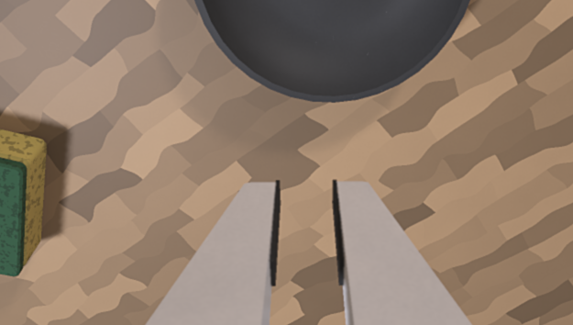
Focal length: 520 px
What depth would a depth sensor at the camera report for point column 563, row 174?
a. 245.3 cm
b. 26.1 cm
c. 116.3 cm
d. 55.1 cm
b. 26.1 cm

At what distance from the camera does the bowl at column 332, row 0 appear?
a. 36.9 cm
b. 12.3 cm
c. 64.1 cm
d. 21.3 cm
d. 21.3 cm

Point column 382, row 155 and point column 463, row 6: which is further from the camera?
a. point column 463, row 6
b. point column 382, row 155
b. point column 382, row 155

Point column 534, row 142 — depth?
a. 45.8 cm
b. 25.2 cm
b. 25.2 cm

